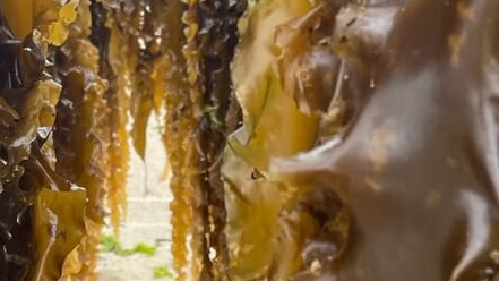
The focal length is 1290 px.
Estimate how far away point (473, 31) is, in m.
1.71
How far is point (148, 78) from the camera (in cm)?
347.9
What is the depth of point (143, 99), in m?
3.54
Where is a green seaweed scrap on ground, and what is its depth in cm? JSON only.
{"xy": [125, 252], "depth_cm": 371.4}
